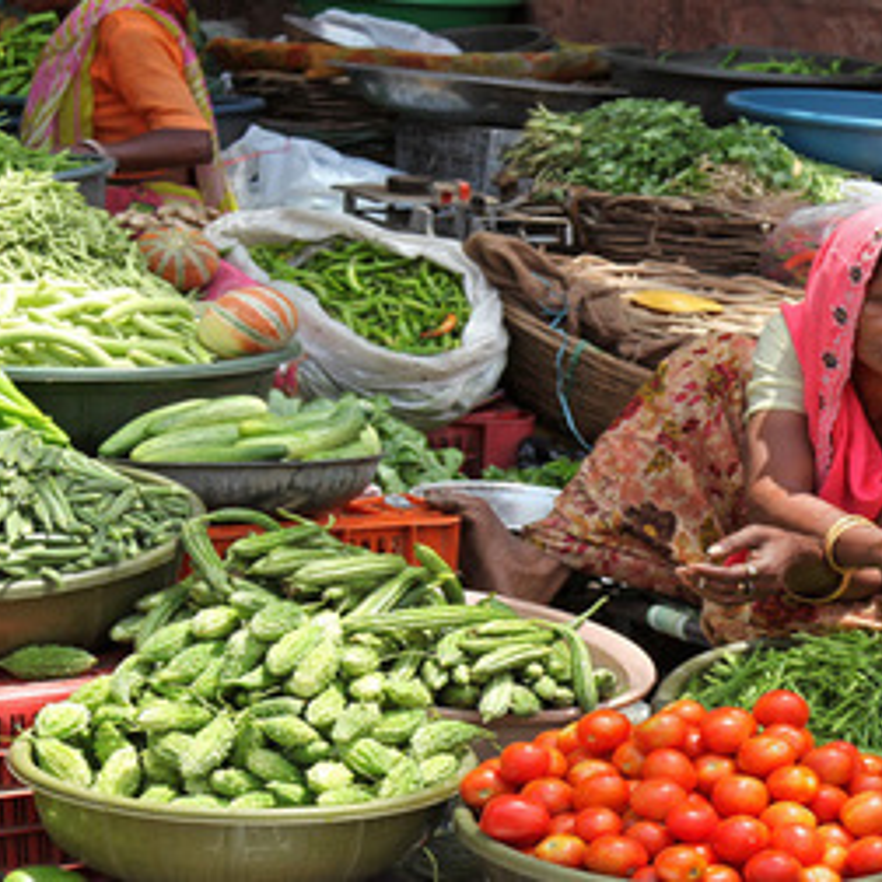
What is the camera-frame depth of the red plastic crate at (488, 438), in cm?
608.6
